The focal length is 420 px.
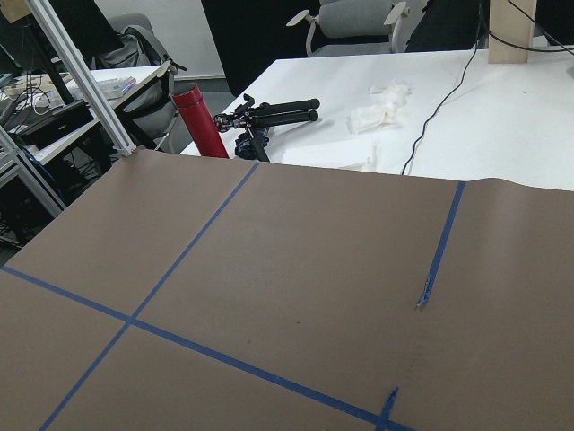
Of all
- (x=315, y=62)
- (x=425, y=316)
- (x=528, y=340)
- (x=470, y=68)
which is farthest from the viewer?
(x=315, y=62)

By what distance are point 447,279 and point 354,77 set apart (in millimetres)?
867

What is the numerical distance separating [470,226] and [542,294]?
135 mm

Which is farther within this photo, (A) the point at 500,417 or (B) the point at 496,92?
(B) the point at 496,92

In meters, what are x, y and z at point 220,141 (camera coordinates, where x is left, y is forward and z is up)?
(0.165, 1.020, 0.187)

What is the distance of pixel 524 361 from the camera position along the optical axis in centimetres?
44.5

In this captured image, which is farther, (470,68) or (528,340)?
(470,68)

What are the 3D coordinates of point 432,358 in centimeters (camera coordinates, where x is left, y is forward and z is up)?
(-16.6, 47.5, -16.1)

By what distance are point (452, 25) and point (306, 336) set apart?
1162mm

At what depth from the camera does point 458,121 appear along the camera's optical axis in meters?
0.957

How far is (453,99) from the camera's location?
102.9 cm

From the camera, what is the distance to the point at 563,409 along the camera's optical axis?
404 mm

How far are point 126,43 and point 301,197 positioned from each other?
190.1cm

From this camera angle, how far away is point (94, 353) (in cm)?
61.5

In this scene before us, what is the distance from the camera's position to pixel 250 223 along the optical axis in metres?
0.731

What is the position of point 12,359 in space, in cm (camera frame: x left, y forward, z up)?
(43.2, 65.0, -22.2)

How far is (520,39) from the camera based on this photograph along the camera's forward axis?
1.032 m

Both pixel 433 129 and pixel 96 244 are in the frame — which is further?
pixel 433 129

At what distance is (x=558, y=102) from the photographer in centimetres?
91.0

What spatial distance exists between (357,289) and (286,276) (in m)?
0.110

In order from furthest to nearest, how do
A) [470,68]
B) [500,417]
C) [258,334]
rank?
1. [470,68]
2. [258,334]
3. [500,417]

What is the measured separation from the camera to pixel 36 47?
156.6 cm

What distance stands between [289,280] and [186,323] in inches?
6.36
